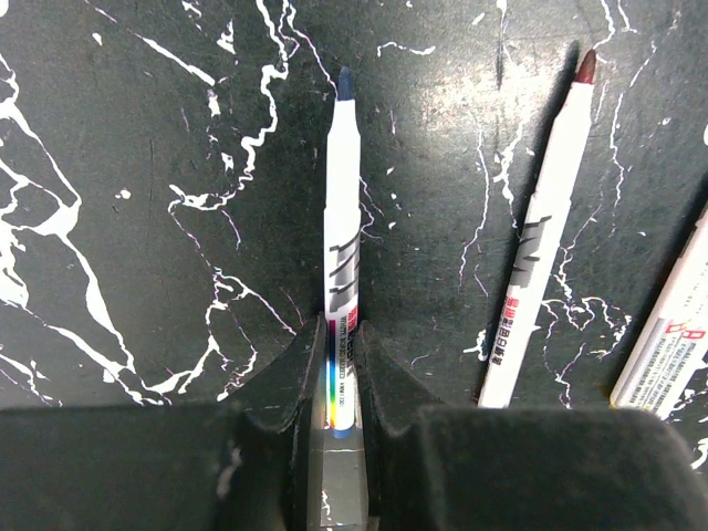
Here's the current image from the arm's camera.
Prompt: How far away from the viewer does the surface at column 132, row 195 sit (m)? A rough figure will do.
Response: I'd say 0.12 metres.

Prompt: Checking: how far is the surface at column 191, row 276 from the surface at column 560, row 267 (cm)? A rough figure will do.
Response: Estimated: 12 centimetres.

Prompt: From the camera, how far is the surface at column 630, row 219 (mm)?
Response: 124 millimetres.

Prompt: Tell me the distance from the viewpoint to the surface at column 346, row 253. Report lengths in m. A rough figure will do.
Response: That's 0.12 metres.

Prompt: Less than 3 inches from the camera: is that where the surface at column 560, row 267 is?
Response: No

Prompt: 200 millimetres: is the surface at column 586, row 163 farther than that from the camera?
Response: No

